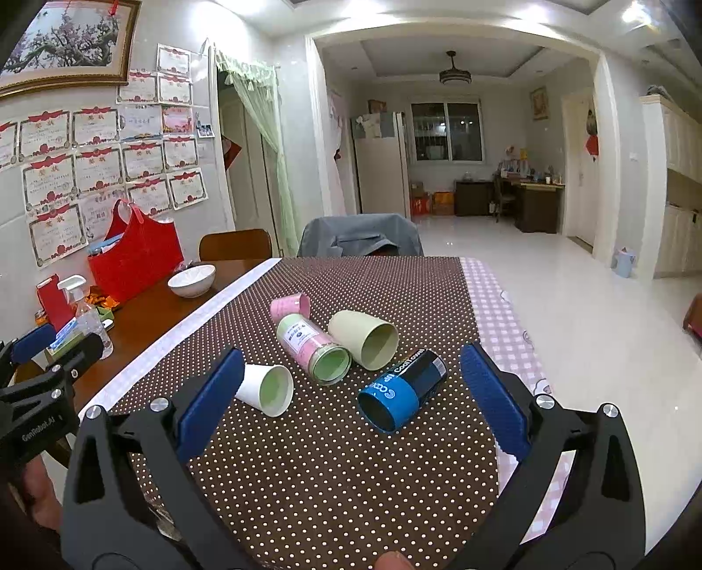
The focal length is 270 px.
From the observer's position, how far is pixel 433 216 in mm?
4455

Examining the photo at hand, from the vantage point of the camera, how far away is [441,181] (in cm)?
460.0

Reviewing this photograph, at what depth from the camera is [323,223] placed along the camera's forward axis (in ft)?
3.748

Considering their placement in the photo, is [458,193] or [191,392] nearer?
[191,392]

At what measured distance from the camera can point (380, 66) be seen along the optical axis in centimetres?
330.2

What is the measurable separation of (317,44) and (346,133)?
140.6 centimetres

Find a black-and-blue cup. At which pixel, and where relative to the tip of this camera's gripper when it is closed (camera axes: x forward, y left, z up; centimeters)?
(402, 390), offset (15.2, -5.6, -9.6)

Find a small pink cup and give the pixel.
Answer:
(290, 307)

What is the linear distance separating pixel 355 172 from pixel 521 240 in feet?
8.129

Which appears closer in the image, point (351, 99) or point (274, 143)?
point (274, 143)

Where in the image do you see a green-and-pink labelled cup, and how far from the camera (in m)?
(314, 349), 0.367 m

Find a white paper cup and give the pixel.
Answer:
(266, 388)

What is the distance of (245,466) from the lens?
24.5 centimetres

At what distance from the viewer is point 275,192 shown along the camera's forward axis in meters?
2.419

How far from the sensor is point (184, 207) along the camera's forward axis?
4.130ft

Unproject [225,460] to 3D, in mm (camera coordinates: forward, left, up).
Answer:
(251, 157, -233)

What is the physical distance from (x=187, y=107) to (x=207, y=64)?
417 mm

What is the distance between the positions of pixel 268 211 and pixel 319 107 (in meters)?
1.104

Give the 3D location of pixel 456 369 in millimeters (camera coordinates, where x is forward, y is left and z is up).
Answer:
(371, -159, -147)

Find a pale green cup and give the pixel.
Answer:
(364, 340)

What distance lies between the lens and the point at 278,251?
8.723 feet

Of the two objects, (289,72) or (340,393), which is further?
(289,72)
